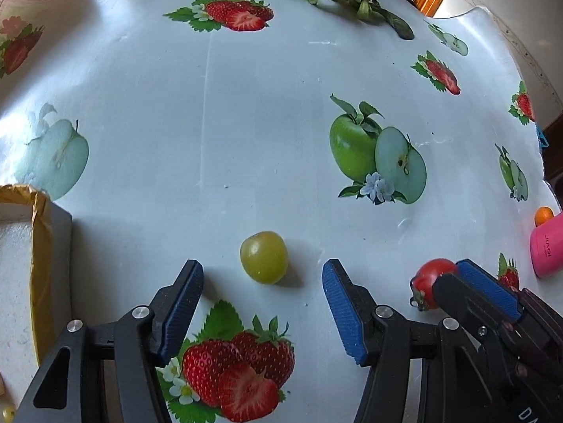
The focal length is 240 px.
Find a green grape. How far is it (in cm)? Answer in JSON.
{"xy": [264, 267], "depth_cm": 11.4}
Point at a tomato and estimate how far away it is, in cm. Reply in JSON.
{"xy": [429, 282], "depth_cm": 10.5}
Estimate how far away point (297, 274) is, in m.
0.130
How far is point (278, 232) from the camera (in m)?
0.135
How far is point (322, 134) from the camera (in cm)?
15.4
